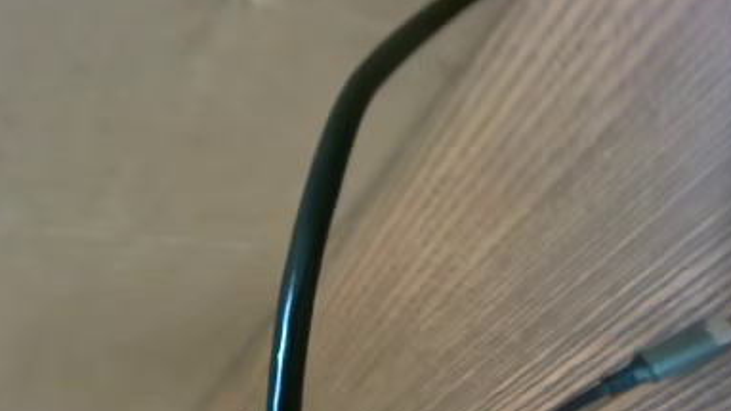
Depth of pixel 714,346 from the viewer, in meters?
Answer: 0.211 m
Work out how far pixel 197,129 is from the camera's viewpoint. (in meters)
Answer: 0.268 m
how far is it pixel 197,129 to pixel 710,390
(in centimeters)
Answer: 21.6 cm
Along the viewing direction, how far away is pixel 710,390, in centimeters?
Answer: 21.1 cm
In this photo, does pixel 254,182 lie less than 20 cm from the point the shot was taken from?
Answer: nope
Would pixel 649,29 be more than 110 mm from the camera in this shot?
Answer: yep
